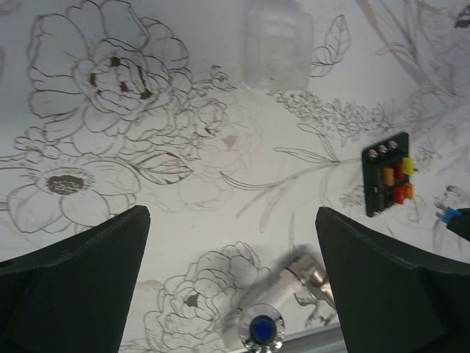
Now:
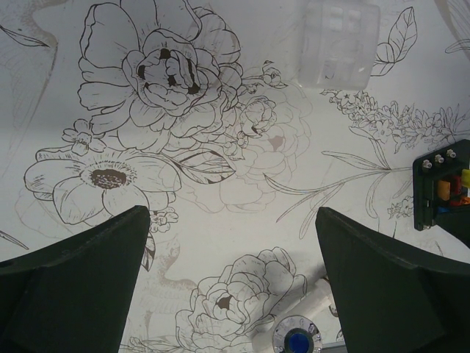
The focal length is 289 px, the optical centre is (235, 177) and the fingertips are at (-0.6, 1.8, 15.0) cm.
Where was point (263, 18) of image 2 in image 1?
[207, 26]
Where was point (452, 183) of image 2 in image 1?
[395, 170]
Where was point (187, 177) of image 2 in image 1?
[145, 179]
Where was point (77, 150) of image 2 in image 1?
[31, 158]
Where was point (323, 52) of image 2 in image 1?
[265, 56]
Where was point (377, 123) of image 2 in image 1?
[323, 120]
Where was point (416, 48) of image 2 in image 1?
[350, 51]
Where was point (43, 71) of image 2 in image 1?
out of view
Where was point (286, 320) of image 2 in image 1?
[250, 309]
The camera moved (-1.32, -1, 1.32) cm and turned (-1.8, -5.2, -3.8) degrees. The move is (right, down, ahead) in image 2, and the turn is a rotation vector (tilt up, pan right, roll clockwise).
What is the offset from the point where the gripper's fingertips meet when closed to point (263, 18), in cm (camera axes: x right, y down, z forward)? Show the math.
Match in image 1: (207, 26)
Lens distortion: small
Corrected for the turn = (207, 26) rotated by (1.8, 5.2, 3.8) degrees = (244, 14)
Disparity in x = 244 − 263 = -19 px
Pixels from centre = 244 − 235 = 9 px
Depth = (focal length × move right − pixels from centre × move ahead) ÷ disparity = (289 × (-1.32) − 9 × 1.32) ÷ (-19) = (-381.48 − 11.88) ÷ (-19) = -393.36 ÷ (-19) = 20.7 cm
Right of the camera ≈ 2.0 cm
Down from the camera ≈ -11.6 cm
Offset = (right, down, depth) − fingertips = (2.0, -11.6, 20.7) − (-0.6, 1.8, 15.0) = (2.6, -13.4, 5.7) cm
Between the fingers? no
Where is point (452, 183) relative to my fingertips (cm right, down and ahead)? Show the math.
Match in image 1: (395, 170)
Lens distortion: small, but there's too little parallax to triangulate reliably
Depth ≈ 28.0 cm
Right of the camera ≈ 21.4 cm
Down from the camera ≈ 0.6 cm
Offset = (right, down, depth) − fingertips = (21.4, 0.6, 28.0) − (-0.6, 1.8, 15.0) = (22.0, -1.2, 13.0) cm
Between the fingers? no
